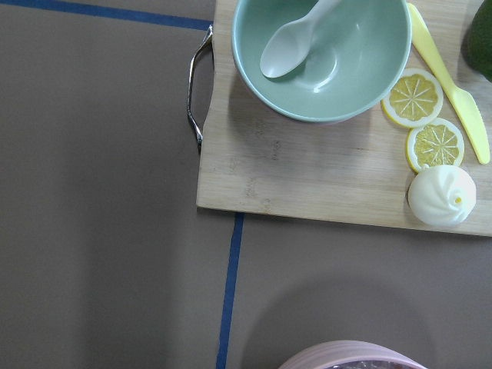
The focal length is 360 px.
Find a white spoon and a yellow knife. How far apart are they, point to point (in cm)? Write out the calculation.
White spoon: pixel (287, 48), depth ≈ 30.7 cm
Yellow knife: pixel (465, 107), depth ≈ 34.8 cm
Difference in the image plane ≈ 18.4 cm
Depth difference = 34.8 - 30.7 = 4.1 cm
Total distance = √(difference in the image plane² + depth difference²) = √(18.4² + 4.1²) = 18.9 cm
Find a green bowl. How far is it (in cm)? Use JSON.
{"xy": [356, 61], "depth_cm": 31.0}
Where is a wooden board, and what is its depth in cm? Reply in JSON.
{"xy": [267, 163], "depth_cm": 34.3}
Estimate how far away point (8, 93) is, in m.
0.341
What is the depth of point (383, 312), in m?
0.359
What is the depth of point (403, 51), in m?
0.273
